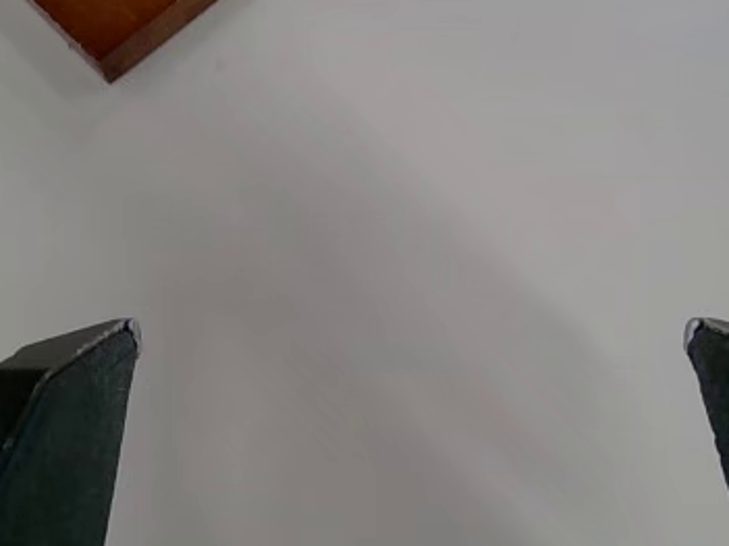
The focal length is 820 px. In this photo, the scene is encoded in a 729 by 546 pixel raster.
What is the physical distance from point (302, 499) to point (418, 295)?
0.143 ft

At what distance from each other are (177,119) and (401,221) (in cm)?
5.6

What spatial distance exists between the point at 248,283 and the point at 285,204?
0.061 feet

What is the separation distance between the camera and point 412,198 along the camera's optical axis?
0.166 m

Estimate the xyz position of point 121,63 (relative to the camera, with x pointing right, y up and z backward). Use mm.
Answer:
(-56, 48, -188)

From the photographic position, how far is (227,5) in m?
0.190

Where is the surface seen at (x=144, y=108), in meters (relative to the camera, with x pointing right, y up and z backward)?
(-0.048, 0.036, -0.179)

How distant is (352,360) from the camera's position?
0.152 metres

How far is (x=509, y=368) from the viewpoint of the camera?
5.85 inches

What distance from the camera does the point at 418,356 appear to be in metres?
0.152

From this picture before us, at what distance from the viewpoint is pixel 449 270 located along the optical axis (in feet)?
0.521

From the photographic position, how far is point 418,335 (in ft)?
0.502

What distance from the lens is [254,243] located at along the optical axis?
0.537ft

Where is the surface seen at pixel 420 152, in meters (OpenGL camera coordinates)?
(0.011, 0.025, -0.171)

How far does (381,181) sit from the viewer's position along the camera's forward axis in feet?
0.552
